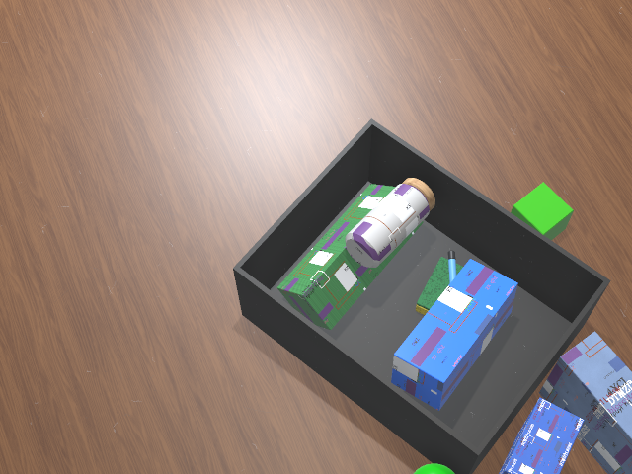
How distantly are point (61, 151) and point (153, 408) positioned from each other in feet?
1.500

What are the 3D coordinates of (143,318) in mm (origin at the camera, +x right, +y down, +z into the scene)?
(-254, 120, 1559)

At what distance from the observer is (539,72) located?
174.0 centimetres

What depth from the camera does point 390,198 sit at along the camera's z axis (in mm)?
1477

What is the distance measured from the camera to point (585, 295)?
1456 mm

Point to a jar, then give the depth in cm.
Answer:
(390, 222), 145.2 cm

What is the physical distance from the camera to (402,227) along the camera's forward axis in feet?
4.792

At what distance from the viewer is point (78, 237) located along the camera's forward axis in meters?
1.618

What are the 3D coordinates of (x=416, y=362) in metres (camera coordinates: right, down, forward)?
(0.130, 0.163, 1.370)

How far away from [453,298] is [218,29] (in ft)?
2.160

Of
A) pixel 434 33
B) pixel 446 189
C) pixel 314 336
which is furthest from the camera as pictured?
pixel 434 33

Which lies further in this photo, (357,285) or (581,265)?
(357,285)

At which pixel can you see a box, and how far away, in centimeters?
(335, 269), 148.6 centimeters

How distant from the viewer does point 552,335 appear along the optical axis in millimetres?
1537

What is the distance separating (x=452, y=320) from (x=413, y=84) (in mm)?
482

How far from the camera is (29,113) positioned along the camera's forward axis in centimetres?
171.7

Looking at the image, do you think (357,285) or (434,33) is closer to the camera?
(357,285)

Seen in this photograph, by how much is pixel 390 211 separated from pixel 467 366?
0.774ft

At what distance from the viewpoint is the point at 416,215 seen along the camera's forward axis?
1475mm
